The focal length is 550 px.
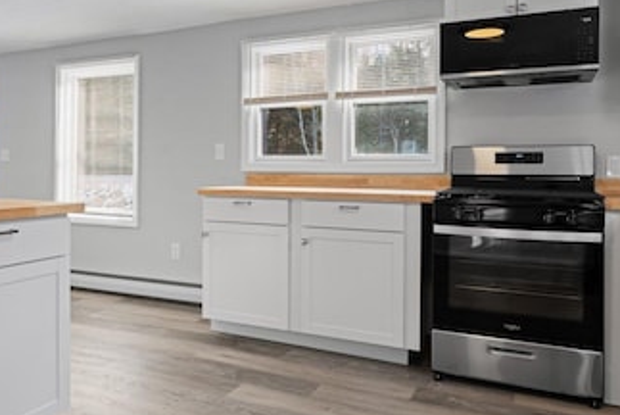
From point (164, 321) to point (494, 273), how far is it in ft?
7.37

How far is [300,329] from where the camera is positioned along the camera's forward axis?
10.7ft

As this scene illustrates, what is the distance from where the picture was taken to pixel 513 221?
2.67m

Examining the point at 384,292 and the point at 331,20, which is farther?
the point at 331,20

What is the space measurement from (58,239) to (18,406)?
605mm

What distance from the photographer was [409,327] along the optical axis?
118 inches

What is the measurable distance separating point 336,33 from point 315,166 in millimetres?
930

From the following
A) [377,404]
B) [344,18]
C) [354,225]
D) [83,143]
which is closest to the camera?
[377,404]

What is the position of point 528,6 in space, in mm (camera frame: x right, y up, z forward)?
(1150, 1066, 2869)

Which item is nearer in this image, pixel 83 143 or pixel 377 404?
pixel 377 404

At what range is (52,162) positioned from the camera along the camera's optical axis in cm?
490

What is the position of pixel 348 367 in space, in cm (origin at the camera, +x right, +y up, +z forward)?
(20, -86, 305)

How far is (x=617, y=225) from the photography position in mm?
2563

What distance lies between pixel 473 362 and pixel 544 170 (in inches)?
45.6

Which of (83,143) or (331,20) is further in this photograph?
(83,143)

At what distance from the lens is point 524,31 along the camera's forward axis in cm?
283

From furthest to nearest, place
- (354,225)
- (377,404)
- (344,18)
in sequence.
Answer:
(344,18)
(354,225)
(377,404)

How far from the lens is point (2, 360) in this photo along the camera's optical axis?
74.2 inches

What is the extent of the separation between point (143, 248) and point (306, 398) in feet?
7.91

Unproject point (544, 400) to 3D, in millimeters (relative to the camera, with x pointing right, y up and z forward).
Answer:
(1088, -893, 2678)

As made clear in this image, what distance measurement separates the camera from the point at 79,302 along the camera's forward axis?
4284mm

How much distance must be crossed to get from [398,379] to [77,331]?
2056mm

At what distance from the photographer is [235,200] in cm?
340
